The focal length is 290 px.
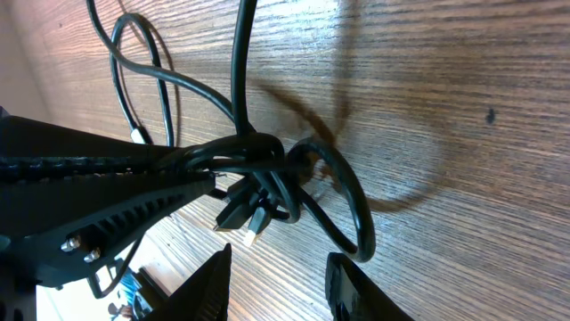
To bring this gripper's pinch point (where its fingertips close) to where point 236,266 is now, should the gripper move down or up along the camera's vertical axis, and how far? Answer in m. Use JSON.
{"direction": "down", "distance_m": 0.053}

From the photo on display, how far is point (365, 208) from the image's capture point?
96 mm

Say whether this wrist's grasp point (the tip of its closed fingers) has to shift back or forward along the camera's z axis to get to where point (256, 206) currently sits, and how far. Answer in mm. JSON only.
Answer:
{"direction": "forward", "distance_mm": 51}

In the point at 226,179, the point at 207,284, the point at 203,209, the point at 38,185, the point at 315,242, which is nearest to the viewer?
the point at 207,284

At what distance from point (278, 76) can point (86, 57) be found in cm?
30.6

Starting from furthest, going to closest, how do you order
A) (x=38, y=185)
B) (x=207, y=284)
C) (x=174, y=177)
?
(x=174, y=177) → (x=38, y=185) → (x=207, y=284)

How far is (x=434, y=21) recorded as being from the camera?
87 mm

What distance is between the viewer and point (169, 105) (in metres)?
0.226

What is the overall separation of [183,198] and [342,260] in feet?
0.272

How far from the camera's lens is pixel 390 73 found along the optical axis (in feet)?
0.331

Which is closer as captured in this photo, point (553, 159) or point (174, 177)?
point (553, 159)

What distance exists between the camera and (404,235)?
11.8cm

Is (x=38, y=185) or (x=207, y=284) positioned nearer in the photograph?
(x=207, y=284)

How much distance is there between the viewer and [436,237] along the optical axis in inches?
4.29

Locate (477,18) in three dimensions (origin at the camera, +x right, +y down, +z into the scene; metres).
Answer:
(0.054, -0.039, 0.079)

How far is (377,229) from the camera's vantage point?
0.127m

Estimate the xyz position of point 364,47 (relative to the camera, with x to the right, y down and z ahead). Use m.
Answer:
(0.030, -0.040, 0.104)

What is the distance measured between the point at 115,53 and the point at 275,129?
18.3cm

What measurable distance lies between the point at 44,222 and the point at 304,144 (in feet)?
0.310

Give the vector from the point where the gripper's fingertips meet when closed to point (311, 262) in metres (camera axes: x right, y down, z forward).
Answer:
(0.017, 0.025, 0.072)

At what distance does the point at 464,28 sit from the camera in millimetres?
82

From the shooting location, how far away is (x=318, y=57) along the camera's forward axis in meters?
0.119

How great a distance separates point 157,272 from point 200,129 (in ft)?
1.093

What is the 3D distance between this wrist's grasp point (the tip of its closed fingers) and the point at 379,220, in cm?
5.3

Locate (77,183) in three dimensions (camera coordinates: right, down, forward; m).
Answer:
(-0.075, 0.009, 0.104)

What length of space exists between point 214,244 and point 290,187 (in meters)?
0.157

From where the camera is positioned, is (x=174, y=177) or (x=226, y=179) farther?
(x=226, y=179)
